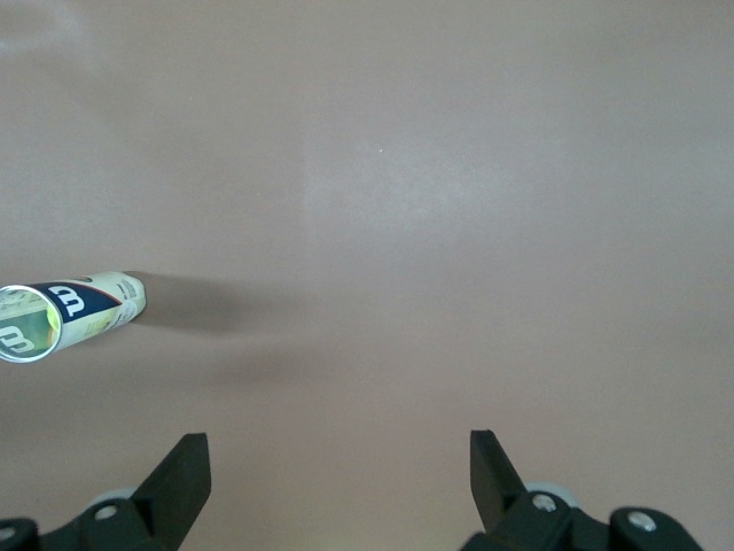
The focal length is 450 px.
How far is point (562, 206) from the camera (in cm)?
65.4
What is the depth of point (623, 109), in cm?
64.5
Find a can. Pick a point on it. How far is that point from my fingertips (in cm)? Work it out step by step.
Where the fingertips would meet: at (340, 439), depth ≈ 16.4 cm
Can: at (90, 309), depth ≈ 48.9 cm
Forward = object depth - fingertip depth = 48.9 - 16.4 = 32.5 cm
Right of the fingertips ≈ -30.0 cm
Down from the fingertips ≈ -2.4 cm
Total distance = √(forward² + right² + down²) = √(32.5² + (-30.0)² + (-2.4)²) = 44.3 cm
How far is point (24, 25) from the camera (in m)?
0.585
